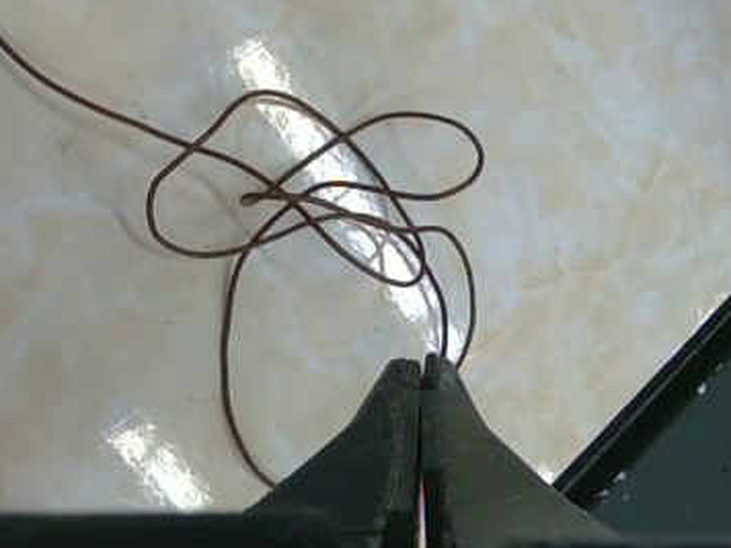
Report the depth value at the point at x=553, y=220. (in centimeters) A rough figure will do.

approximately 30 cm

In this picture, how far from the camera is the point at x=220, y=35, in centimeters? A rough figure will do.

approximately 24 cm

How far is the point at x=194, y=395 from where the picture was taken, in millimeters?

approximately 245 mm

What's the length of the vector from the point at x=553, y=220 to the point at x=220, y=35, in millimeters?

approximately 135 mm

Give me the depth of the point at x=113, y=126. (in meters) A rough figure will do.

approximately 0.23 m

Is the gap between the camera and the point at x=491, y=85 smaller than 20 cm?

no

